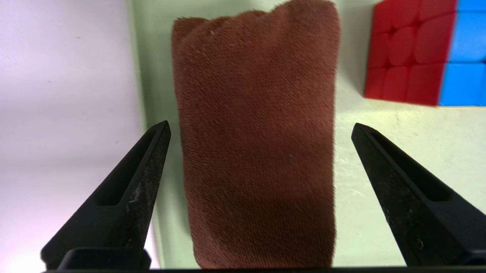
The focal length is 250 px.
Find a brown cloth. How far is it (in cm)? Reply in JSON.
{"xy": [255, 58], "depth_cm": 8.6}
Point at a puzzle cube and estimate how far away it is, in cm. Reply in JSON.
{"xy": [427, 52], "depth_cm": 10.7}
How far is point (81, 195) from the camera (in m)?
0.15
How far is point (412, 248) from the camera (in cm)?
8.1
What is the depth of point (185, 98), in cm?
9.8
